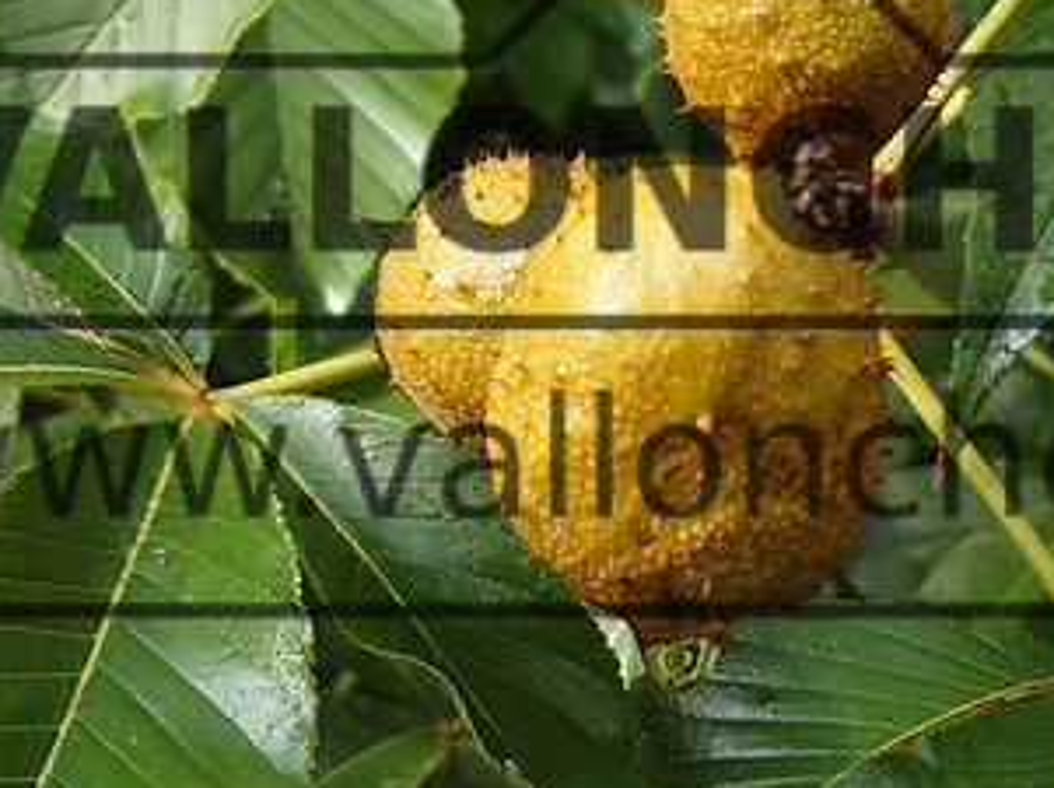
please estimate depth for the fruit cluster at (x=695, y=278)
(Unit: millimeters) 273
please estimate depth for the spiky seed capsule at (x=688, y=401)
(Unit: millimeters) 272
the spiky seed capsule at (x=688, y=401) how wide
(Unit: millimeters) 43
